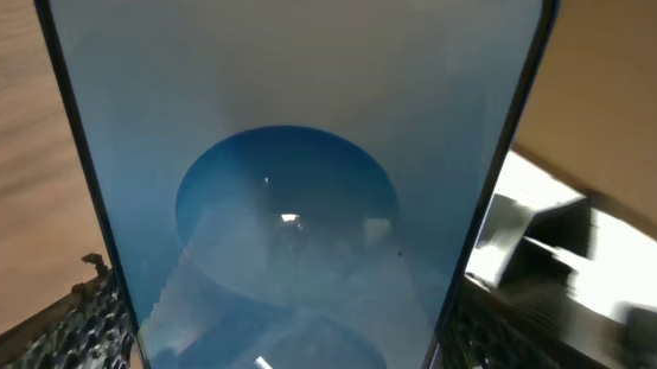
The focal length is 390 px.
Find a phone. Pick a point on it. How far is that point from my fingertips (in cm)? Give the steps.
Where the fingertips would meet: pixel (288, 292), depth ≈ 9.5 cm
Phone: pixel (295, 76), depth ≈ 6.2 cm
Ahead = object depth - fingertip depth = 6.2 - 9.5 = -3.3 cm
Right of the fingertips ≈ 0.2 cm
Down from the fingertips ≈ -4.7 cm
Distance = √(ahead² + right² + down²) = √((-3.3)² + 0.2² + (-4.7)²) = 5.7 cm
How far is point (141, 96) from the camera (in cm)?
6.5
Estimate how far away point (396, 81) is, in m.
0.062
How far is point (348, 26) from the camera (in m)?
0.058
